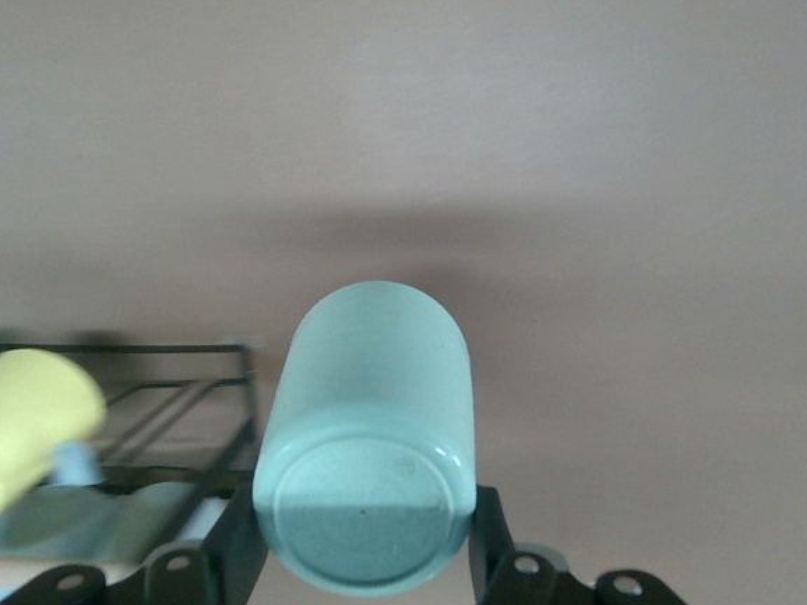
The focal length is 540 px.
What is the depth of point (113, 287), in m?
0.405
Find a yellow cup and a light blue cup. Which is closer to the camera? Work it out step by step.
Yellow cup: at (32, 401), depth ≈ 30.8 cm
Light blue cup: at (365, 492), depth ≈ 13.2 cm
Depths: 13.2 < 30.8
Closer: light blue cup
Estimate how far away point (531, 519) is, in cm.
43.9
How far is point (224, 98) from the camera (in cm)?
36.2
